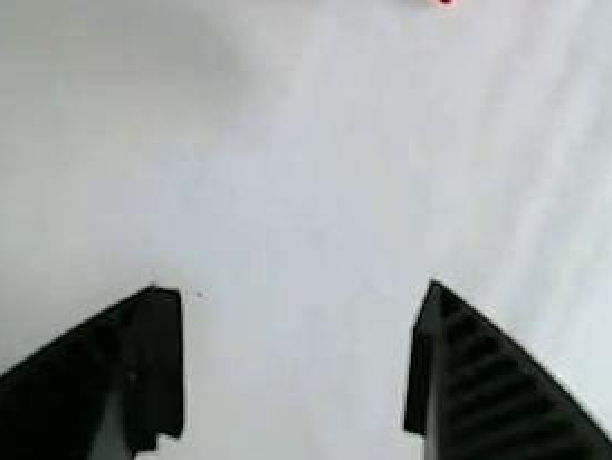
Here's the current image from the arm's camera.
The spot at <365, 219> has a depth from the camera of 17 cm.
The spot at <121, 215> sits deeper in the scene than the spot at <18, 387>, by 6 cm.
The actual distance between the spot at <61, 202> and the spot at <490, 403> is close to 9 cm.
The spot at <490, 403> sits 11 cm from the camera.
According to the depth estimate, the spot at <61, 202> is 17 cm from the camera.
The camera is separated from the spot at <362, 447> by 18 cm.
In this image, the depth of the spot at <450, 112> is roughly 16 cm.
